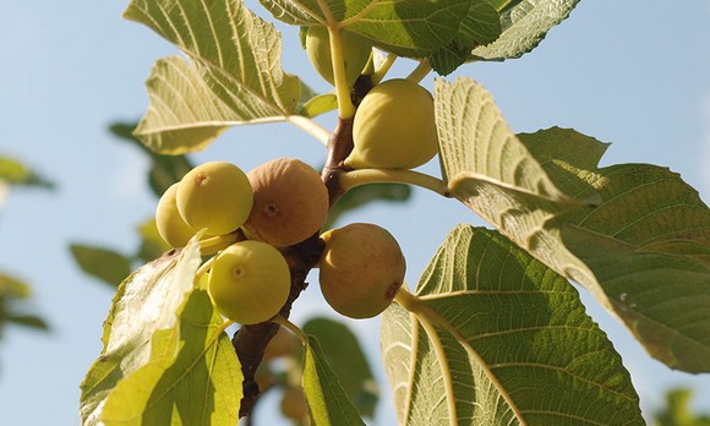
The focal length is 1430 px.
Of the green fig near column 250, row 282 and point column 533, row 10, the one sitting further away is point column 533, row 10.
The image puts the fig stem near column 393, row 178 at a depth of 65.4cm.
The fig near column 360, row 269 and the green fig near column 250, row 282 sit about 5.5cm from each other.
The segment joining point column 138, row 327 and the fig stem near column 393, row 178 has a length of 13.3cm.
